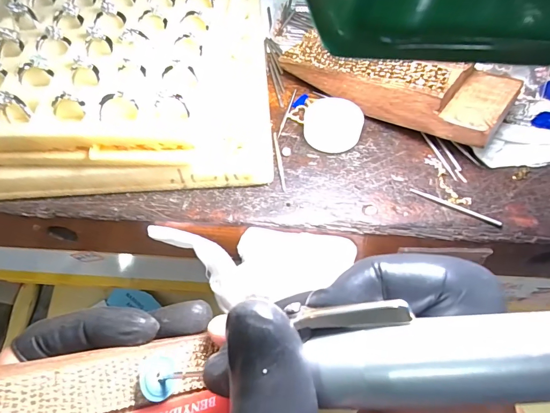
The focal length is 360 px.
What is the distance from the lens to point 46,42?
0.668 ft

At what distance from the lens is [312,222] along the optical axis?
179 mm

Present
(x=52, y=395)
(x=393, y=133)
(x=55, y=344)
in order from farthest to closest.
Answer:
1. (x=393, y=133)
2. (x=55, y=344)
3. (x=52, y=395)

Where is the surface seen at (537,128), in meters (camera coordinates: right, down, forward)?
(0.146, -0.043, 0.200)

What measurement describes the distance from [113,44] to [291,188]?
5.07 inches

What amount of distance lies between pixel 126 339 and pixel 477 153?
0.20 metres

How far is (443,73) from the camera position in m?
0.18

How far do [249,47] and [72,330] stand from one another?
20.1 centimetres

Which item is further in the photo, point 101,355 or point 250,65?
point 250,65

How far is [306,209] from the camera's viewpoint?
0.18 m

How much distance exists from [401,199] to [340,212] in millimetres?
32

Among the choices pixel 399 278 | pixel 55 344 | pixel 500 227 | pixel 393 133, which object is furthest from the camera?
pixel 393 133

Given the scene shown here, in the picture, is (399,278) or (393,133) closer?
(399,278)

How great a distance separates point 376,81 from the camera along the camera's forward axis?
7.60 inches

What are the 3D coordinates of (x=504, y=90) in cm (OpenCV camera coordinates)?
(11.8, -5.9, 18.4)

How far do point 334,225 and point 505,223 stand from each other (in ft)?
0.27

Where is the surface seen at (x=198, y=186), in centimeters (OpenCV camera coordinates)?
(-4.0, -1.1, 18.9)

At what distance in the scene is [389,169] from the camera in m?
0.20

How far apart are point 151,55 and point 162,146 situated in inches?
2.29

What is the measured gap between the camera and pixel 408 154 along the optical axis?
0.658ft

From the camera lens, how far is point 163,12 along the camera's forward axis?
221 mm

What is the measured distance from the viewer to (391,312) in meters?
0.09
